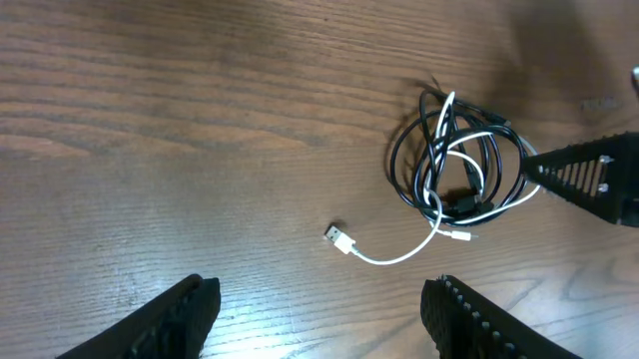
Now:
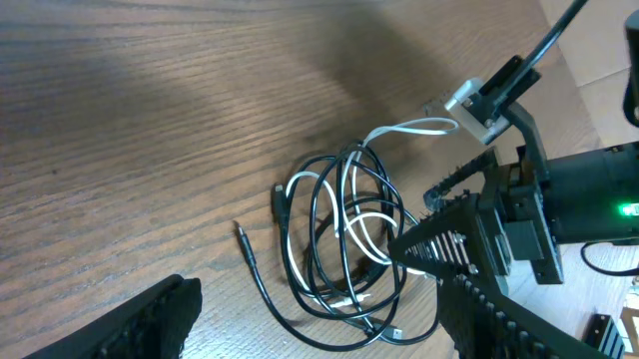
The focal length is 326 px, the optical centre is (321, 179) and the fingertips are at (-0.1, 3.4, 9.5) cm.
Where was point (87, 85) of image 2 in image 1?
out of view
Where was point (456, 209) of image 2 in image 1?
[614, 140]
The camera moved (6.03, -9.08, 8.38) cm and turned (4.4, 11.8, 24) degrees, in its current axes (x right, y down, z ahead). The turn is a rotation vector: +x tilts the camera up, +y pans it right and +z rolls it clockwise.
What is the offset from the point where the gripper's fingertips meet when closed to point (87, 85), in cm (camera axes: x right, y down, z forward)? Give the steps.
In image 1: out of view, so can't triangulate
Estimated depth ≈ 22.1 cm
Right of the camera ≈ -16.1 cm
Down from the camera ≈ -6.5 cm
Offset = (right, down, depth) - fingertips = (-16.1, -6.5, 22.1) - (-0.1, 3.4, 9.5) = (-16.0, -9.9, 12.6) cm
Is that point where the fingertips would close? no
